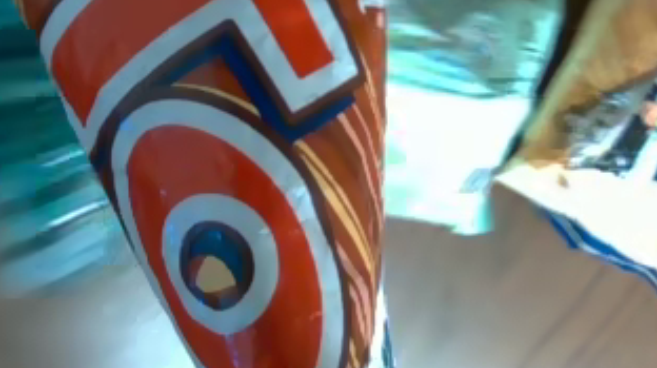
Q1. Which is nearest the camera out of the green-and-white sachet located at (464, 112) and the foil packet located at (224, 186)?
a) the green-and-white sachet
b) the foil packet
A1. b

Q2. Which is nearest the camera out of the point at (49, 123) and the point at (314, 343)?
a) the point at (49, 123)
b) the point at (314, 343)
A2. b

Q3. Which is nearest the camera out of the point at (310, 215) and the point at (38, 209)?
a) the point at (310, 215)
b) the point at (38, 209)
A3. a

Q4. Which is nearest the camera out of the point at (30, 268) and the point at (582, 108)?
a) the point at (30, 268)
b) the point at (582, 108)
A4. a

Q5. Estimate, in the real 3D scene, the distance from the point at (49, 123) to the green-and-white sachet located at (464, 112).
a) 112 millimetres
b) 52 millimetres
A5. a

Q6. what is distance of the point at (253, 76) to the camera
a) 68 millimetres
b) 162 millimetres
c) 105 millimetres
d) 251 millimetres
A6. a

